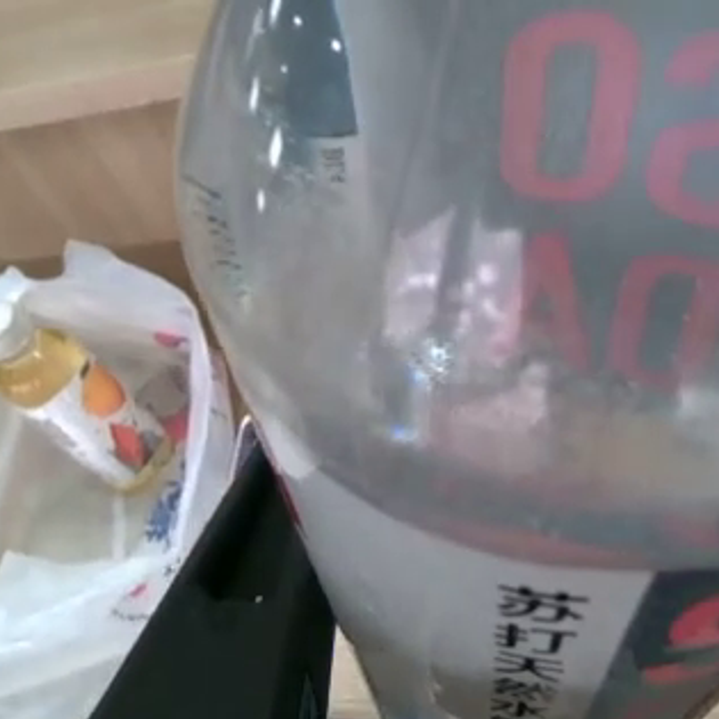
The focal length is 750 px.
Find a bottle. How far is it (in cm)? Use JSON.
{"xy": [49, 377], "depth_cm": 51.6}
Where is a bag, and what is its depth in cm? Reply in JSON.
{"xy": [10, 567], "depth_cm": 48.1}
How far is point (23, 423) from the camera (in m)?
0.63
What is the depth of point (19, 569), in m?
0.48
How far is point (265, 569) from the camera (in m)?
0.09
